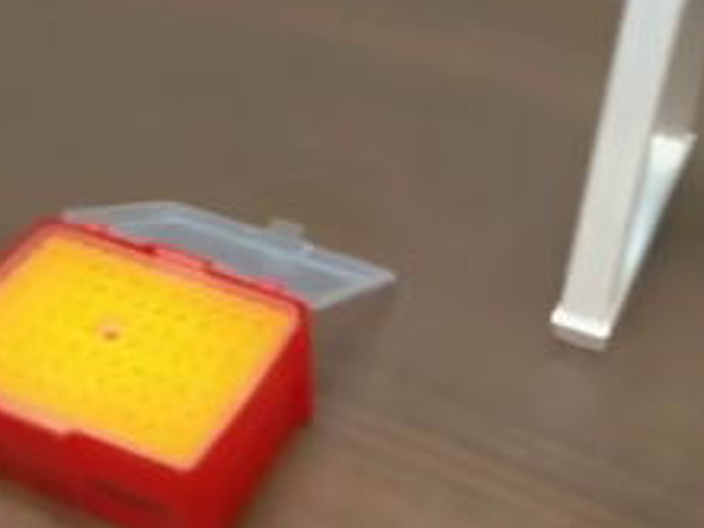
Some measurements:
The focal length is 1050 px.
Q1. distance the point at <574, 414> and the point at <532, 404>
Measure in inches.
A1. About 0.7 inches

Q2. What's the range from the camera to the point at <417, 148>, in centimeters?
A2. About 56.6 centimeters

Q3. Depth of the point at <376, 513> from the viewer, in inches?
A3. About 15.8 inches

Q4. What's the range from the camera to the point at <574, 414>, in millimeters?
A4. About 432 millimeters

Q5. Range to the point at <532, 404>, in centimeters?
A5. About 43.7 centimeters

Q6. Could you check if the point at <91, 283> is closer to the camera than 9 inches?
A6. Nope

